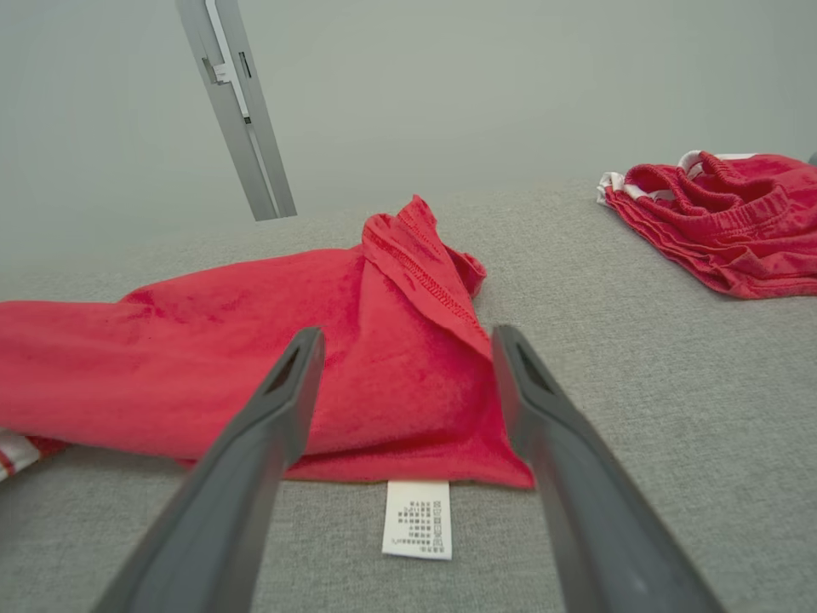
Q: Swinging the camera left or right: which one points it more at the garment at x=745, y=215?
A: right
Q: A crop window starts centred on the image; to move it farther from the garment at x=745, y=215, should it slide right or left?
A: left
